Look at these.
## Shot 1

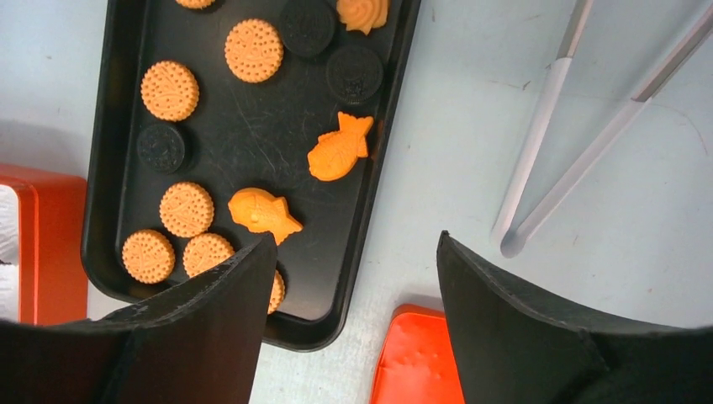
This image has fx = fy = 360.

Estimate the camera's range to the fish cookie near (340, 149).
Maybe 28.2 centimeters.
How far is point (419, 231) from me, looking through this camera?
I'd say 29.7 centimeters.
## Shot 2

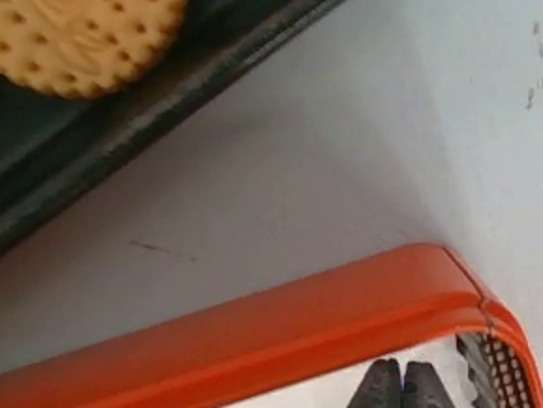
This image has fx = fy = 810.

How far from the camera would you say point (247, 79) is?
I'd say 19.1 centimeters.
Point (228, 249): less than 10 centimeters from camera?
Nope
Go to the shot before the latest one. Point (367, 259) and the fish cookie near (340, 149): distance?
About 9.5 centimeters.
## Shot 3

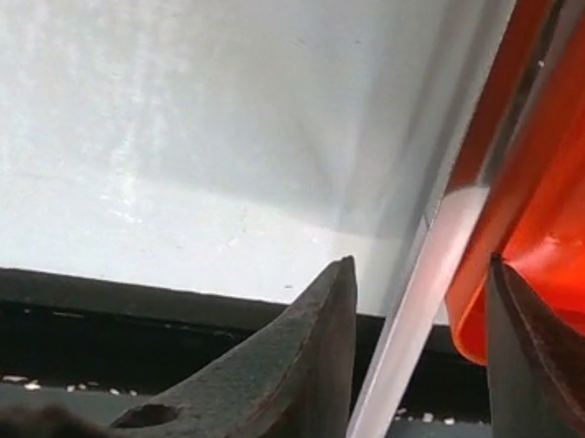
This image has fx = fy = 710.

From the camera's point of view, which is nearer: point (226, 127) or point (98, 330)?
Point (226, 127) is nearer.
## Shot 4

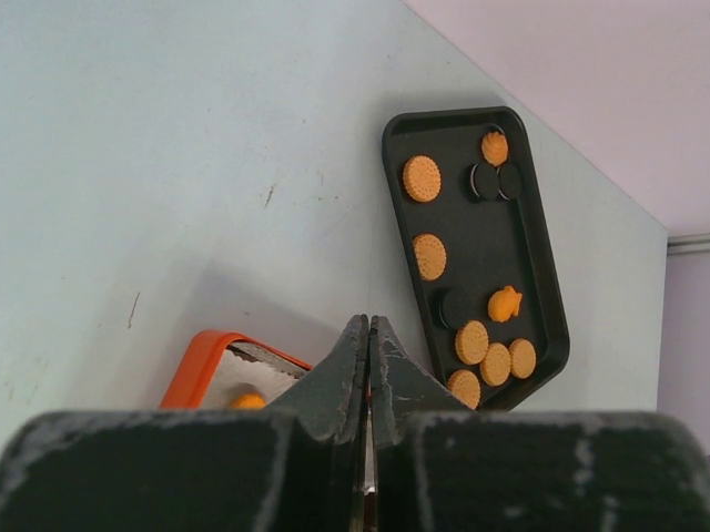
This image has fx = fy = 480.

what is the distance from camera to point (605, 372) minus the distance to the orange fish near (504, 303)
By about 15.6 centimeters.
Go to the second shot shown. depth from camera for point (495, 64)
Around 18.8 centimeters.
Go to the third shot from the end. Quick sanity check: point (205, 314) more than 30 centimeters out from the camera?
Nope
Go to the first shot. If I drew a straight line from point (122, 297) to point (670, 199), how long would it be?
Looks like 45.3 centimeters.
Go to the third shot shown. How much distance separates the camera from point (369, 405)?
Roughly 19.8 centimeters from the viewpoint.
